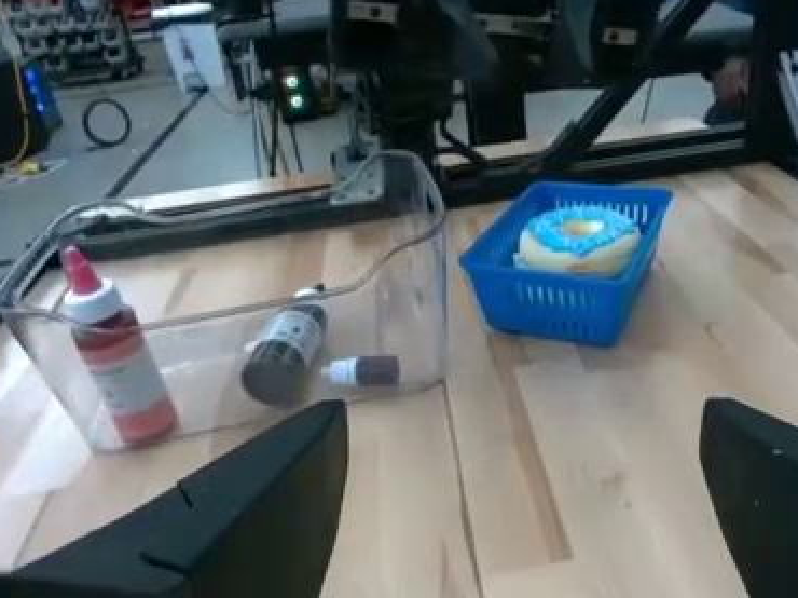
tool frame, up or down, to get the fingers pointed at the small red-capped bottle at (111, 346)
Shift down.
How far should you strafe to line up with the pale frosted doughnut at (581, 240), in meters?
Maybe 0.064 m to the right.
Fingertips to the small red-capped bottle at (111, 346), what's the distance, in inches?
About 13.4 in.
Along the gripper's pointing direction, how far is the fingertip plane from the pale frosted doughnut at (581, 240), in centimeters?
34.6 cm in the pointing direction.
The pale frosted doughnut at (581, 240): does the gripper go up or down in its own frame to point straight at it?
It's down.
